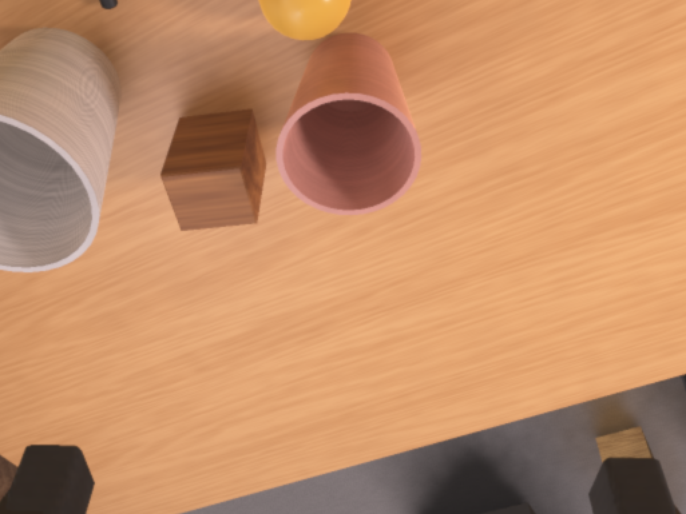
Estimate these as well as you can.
What depth would a depth sensor at the camera report for the cup at (349, 135)?
A) 74.9cm
B) 39.2cm
C) 20.5cm
B
In this image, is the spot at (534, 130) over 90cm away from the camera?
A) Yes
B) No
B
I'm wondering how far the cup at (349, 135) is from the block at (215, 170).
A) 2.1cm
B) 3.9cm
C) 7.3cm
D) 1.1cm
C
What's the length of the vector from the spot at (657, 303) to the spot at (585, 443)?
A) 165.6cm
B) 96.2cm
C) 491.3cm
D) 285.3cm
A
I need to know which of the spot at (585, 443) and the spot at (76, 390) is farther from the camera.
A) the spot at (76, 390)
B) the spot at (585, 443)
B
Who's closer to the camera, the block at (215, 170) or the spot at (547, 367)?
A) the block at (215, 170)
B) the spot at (547, 367)
A
By how much does the camera's distance to the spot at (657, 303) exceed its distance to the spot at (458, 134)?
A) 13.8cm
B) 8.5cm
B
